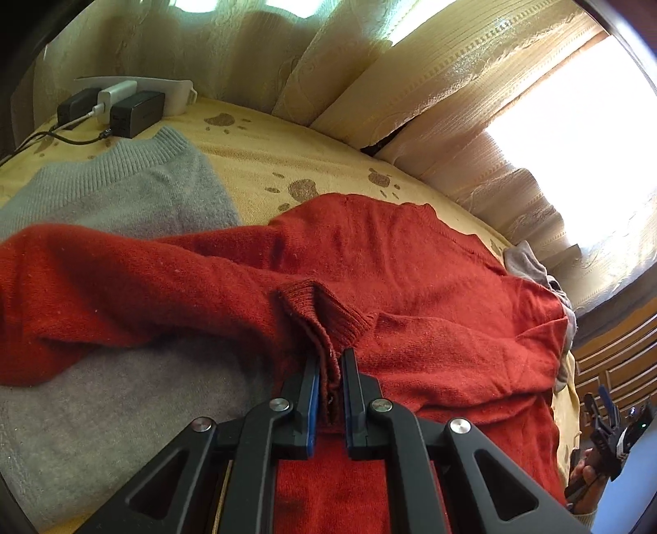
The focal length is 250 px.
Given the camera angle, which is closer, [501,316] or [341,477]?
[341,477]

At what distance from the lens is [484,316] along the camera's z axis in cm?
27.0

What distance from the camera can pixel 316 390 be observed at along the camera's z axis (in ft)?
0.301

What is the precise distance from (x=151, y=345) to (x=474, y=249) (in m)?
0.400

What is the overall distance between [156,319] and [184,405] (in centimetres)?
4.4

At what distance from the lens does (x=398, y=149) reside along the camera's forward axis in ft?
1.090

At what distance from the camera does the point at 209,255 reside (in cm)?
13.1

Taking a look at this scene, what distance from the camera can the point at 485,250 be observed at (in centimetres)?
35.7

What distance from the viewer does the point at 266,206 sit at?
210 mm

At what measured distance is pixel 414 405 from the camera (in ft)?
0.500

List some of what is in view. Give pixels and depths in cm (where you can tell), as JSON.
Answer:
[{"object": "sleeve", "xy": [123, 271], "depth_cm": 7.8}, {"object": "red sweater", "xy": [411, 267], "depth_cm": 24.1}, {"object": "yellow bed cover", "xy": [263, 152], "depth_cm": 24.2}, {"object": "folded grey sweater", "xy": [123, 193]}]

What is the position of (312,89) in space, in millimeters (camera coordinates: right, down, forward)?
(-27, -265, 257)

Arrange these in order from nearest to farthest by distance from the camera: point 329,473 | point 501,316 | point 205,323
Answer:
point 205,323
point 329,473
point 501,316

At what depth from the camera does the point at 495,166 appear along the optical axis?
0.323 m

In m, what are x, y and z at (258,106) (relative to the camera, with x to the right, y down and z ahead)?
(-0.108, -0.269, 0.287)

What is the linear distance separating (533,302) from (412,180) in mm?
282

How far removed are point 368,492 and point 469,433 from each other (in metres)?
0.102

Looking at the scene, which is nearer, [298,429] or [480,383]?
[298,429]
